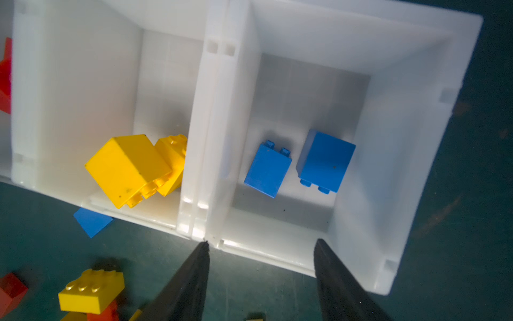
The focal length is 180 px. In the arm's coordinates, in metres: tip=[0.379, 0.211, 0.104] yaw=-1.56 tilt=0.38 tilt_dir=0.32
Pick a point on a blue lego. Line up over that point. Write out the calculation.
Blue lego: pixel (93, 221)
Spot straight below the gripper: (265, 192)
Gap right in the picture ≈ -0.187 m
Gap up in the picture ≈ -0.034 m
Picture right, in the arm's axes = (cos(yaw), sin(yaw)) = (cos(-1.56), sin(-1.56)) = (0.011, -1.000)
Picture up, in the arm's axes = (-sin(yaw), cos(yaw)) = (1.000, 0.011)
Move = gap right · picture right + gap up · picture up = -0.187 · (0.011, -1.000) + (-0.034) · (1.000, 0.011) = (-0.036, 0.187) m
New position = tip + move = (0.379, 0.211) + (-0.036, 0.187) = (0.343, 0.398) m
Distance to move = √((-0.036)² + 0.187²) = 0.190 m
Lined up to begin with (within 0.02 m)? 0.190 ≥ 0.02, so no
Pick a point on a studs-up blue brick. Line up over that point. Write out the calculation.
Studs-up blue brick: pixel (271, 163)
Spot straight below the gripper: (265, 192)
Gap right in the picture ≈ 0.006 m
Gap up in the picture ≈ 0.031 m
Picture right, in the arm's axes = (cos(yaw), sin(yaw)) = (cos(-1.56), sin(-1.56)) = (0.011, -1.000)
Picture up, in the arm's axes = (-sin(yaw), cos(yaw)) = (1.000, 0.011)
Move = gap right · picture right + gap up · picture up = 0.006 · (0.011, -1.000) + 0.031 · (1.000, 0.011) = (0.031, -0.006) m
New position = tip + move = (0.379, 0.211) + (0.031, -0.006) = (0.410, 0.205) m
Distance to move = √(0.031² + (-0.006)²) = 0.032 m
Lined up to begin with (within 0.02 m)? 0.032 ≥ 0.02, so no
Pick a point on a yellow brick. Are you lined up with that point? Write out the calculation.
Yellow brick: pixel (171, 146)
Spot straight below the gripper: (265, 192)
Gap right in the picture ≈ -0.081 m
Gap up in the picture ≈ 0.046 m
Picture right, in the arm's axes = (cos(yaw), sin(yaw)) = (cos(-1.56), sin(-1.56)) = (0.011, -1.000)
Picture up, in the arm's axes = (-sin(yaw), cos(yaw)) = (1.000, 0.011)
Move = gap right · picture right + gap up · picture up = -0.081 · (0.011, -1.000) + 0.046 · (1.000, 0.011) = (0.045, 0.082) m
New position = tip + move = (0.379, 0.211) + (0.045, 0.082) = (0.424, 0.293) m
Distance to move = √(0.045² + 0.082²) = 0.094 m
Lined up (within 0.02 m)? 0.094 ≥ 0.02, so no
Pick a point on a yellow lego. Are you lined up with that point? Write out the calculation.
Yellow lego: pixel (88, 294)
Spot straight below the gripper: (265, 192)
Gap right in the picture ≈ -0.184 m
Gap up in the picture ≈ -0.103 m
Picture right, in the arm's axes = (cos(yaw), sin(yaw)) = (cos(-1.56), sin(-1.56)) = (0.011, -1.000)
Picture up, in the arm's axes = (-sin(yaw), cos(yaw)) = (1.000, 0.011)
Move = gap right · picture right + gap up · picture up = -0.184 · (0.011, -1.000) + (-0.103) · (1.000, 0.011) = (-0.105, 0.183) m
New position = tip + move = (0.379, 0.211) + (-0.105, 0.183) = (0.274, 0.394) m
Distance to move = √((-0.105)² + 0.183²) = 0.211 m
Lined up (within 0.02 m)? 0.211 ≥ 0.02, so no
